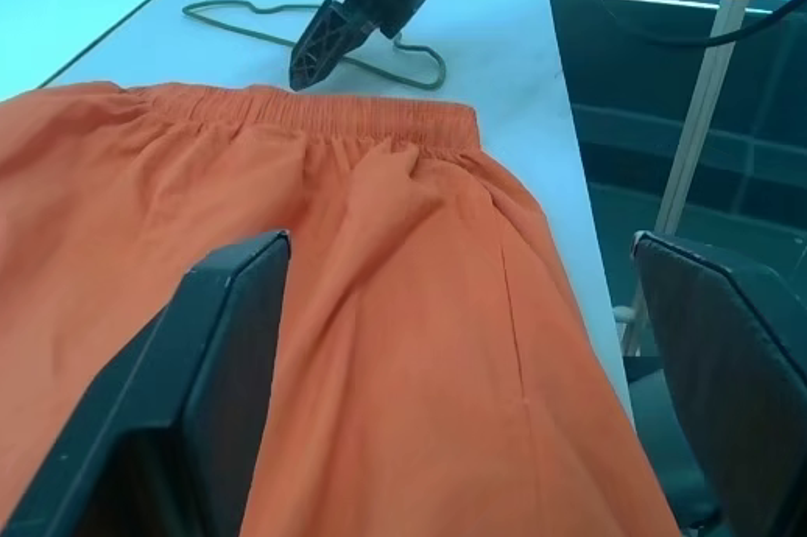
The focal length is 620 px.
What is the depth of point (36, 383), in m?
0.23
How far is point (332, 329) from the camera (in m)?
0.24
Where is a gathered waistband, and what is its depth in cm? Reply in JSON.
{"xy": [351, 117], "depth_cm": 35.3}
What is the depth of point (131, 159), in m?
0.34
